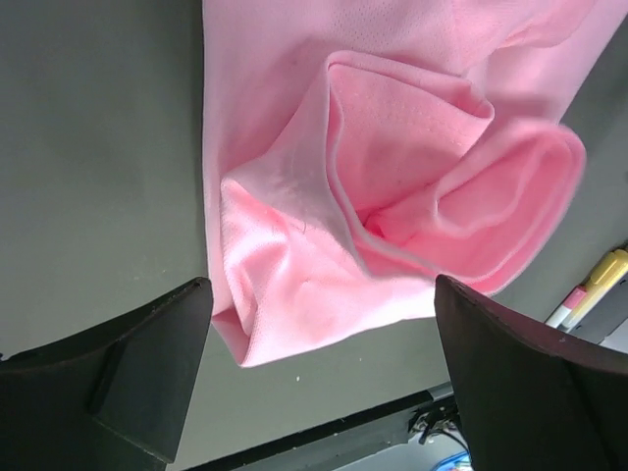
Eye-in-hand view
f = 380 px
How far is the spot at pixel (586, 117) from where the picture was taken in m? Answer in a sentence. The depth is 0.251 metres.
How far is the spot at pixel (446, 331) from where the picture was taken in m? Answer in a sentence. The depth is 0.134 metres.
How far is the spot at pixel (190, 376) from where the picture was taken in m? Answer in a sentence. The depth is 0.127 metres.
